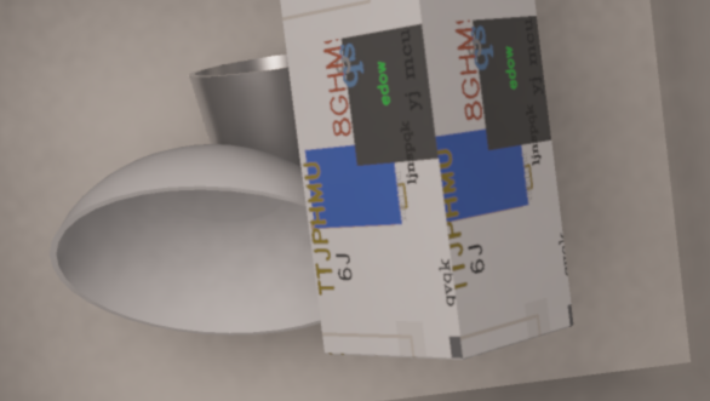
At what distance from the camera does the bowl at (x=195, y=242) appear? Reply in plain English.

The bowl at (x=195, y=242) is at a depth of 718 millimeters.

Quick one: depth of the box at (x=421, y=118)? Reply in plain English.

Measured from the camera, the box at (x=421, y=118) is 555 millimeters away.

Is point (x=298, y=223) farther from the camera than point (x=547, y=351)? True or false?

False.

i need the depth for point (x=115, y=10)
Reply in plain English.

Looking through the camera, point (x=115, y=10) is about 792 millimeters away.

